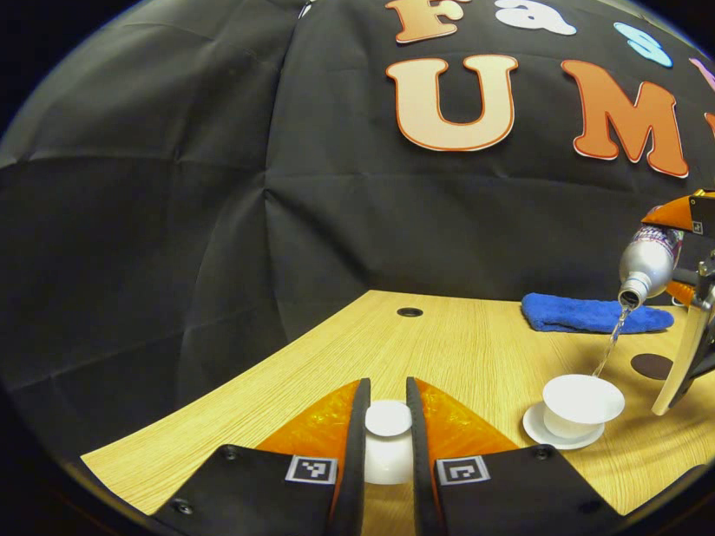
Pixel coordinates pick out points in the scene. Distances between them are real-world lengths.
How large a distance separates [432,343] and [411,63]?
0.745 metres

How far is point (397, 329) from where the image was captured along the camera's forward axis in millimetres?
504

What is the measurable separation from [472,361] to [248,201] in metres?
0.595

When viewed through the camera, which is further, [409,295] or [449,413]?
[409,295]

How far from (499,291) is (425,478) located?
2.093 feet

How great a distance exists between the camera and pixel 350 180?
2.111 ft

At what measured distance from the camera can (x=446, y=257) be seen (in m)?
0.636

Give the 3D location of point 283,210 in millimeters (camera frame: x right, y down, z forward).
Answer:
(-192, -166, 680)

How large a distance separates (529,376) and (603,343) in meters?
0.210

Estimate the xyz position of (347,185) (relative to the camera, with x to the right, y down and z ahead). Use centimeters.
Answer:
(-2.7, -22.8, 64.7)

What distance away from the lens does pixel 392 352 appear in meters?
0.406

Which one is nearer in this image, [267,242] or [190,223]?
[190,223]

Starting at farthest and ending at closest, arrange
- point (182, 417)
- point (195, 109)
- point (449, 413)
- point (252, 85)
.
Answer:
point (252, 85) > point (195, 109) > point (182, 417) > point (449, 413)

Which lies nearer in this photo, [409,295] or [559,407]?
[559,407]

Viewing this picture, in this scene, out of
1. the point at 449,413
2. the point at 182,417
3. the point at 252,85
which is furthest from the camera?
the point at 252,85

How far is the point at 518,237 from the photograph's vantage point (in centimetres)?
55.0

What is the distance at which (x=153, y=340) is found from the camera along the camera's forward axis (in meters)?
0.384

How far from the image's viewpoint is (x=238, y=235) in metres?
0.590

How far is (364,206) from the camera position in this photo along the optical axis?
2.137 ft

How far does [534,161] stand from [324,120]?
0.522 metres

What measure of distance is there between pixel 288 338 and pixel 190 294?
374 mm

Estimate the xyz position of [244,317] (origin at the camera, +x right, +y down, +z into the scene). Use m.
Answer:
(-0.272, 0.133, 0.616)

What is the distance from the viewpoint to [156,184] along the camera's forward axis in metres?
0.373
